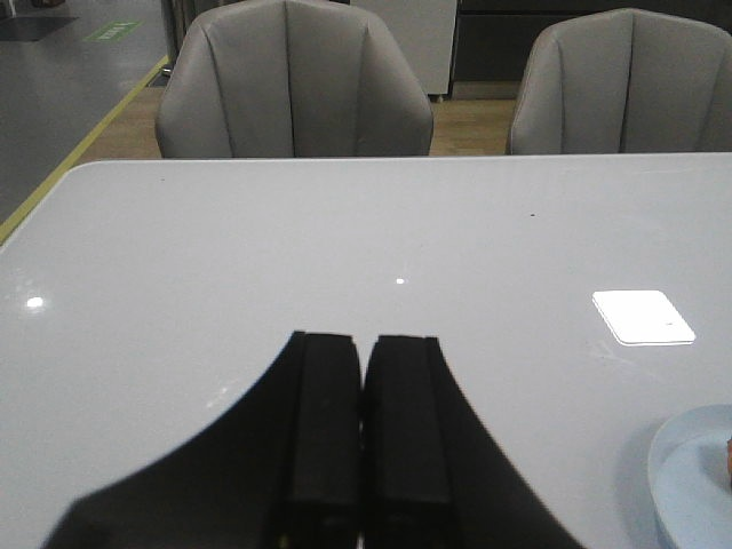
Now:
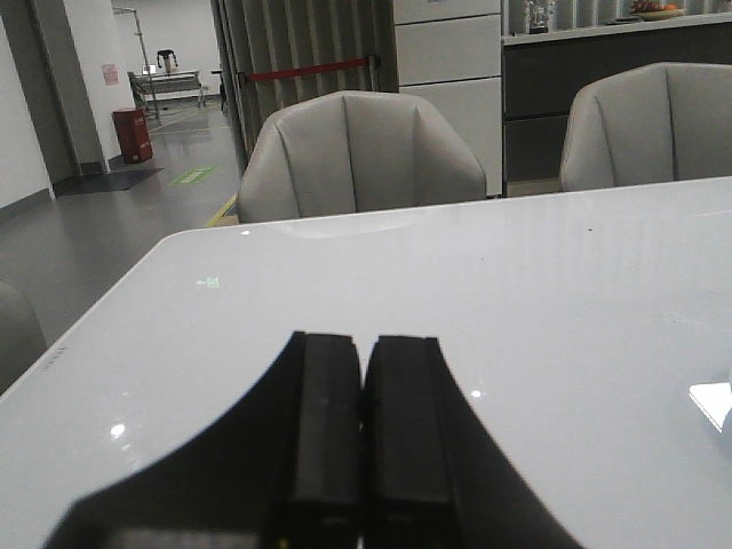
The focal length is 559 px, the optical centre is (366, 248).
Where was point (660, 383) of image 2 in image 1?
[577, 442]
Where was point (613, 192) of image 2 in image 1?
[561, 161]
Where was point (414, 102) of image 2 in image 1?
[365, 19]
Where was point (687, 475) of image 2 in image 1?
out of view
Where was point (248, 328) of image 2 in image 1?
[160, 324]
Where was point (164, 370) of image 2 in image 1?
[60, 379]
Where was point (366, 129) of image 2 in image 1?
[309, 45]
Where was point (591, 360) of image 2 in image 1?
[515, 404]
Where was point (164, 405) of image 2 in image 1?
[58, 433]
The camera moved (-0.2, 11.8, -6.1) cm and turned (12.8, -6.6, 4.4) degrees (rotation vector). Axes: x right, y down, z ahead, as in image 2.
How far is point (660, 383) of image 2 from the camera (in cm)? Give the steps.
Same point in image 1: (577, 442)
Lens distortion: small
Without the rotation = (577, 442) rotated by (-12.8, 6.6, -4.4) degrees = (707, 590)
Disparity in y = 590 - 383 = 207 px
Pixels from centre = 590 - 248 = 342 px
Depth = (focal length * move down - pixels from centre * move ahead) / disparity = (559 * 11.8 - 342 * (-6.1)) / 207 = (6596.2 - (-2086.2)) / 207 = 8682.4 / 207 = 41.9 cm
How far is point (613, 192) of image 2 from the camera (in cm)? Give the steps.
Same point in image 1: (561, 161)
Lens distortion: small
Without the rotation = (561, 161) rotated by (-12.8, 6.6, -4.4) degrees = (631, 268)
Disparity in y = 268 - 192 = 76 px
Pixels from centre = 268 - 248 = 20 px
Depth = (focal length * move down - pixels from centre * move ahead) / disparity = (559 * 11.8 - 20 * (-6.1)) / 76 = (6596.2 - (-122)) / 76 = 6718.2 / 76 = 88.4 cm
